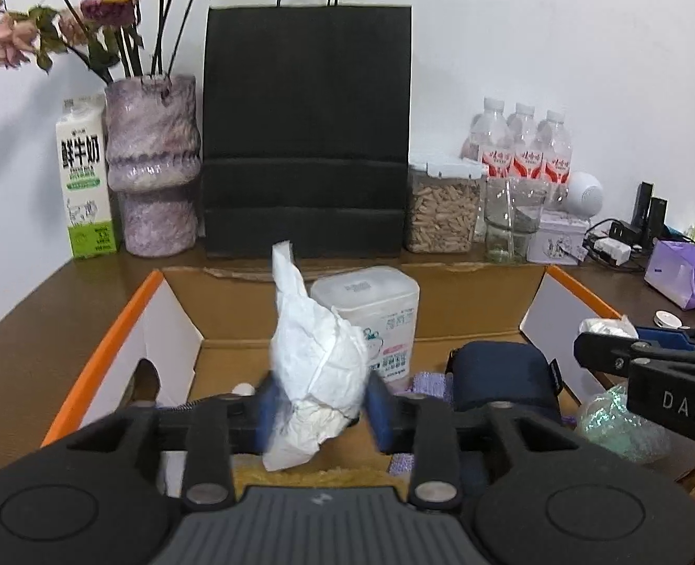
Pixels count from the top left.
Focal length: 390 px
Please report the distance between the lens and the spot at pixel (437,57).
around 20.6 inches
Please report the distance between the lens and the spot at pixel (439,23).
around 19.6 inches
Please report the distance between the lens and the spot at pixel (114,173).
around 16.9 inches
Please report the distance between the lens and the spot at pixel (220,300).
around 11.5 inches
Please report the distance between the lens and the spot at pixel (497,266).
around 12.3 inches
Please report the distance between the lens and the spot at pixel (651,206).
around 24.5 inches
